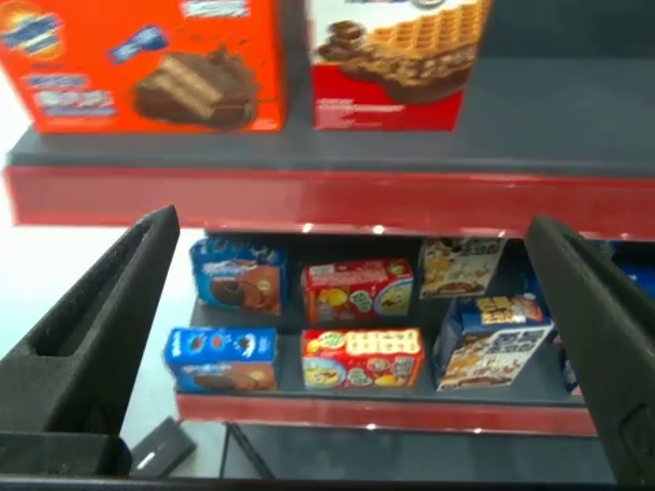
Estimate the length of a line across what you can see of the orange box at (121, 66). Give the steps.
Physical size ≈ 16.9 cm
Edge pixels: (2, 66), (280, 66)
Apparent size = 280 − 2 = 278 px
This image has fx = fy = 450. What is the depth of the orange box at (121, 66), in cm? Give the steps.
Distance = focal length × physical size ÷ apparent size = 450 × 16.9 ÷ 278 = 27.4 cm
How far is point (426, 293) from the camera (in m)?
0.630
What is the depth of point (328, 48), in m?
0.259
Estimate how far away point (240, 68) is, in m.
0.265
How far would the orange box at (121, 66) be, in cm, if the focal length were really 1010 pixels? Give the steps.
Distance = focal length × physical size ÷ apparent size = 1010 × 16.9 ÷ 278 = 61.4 cm
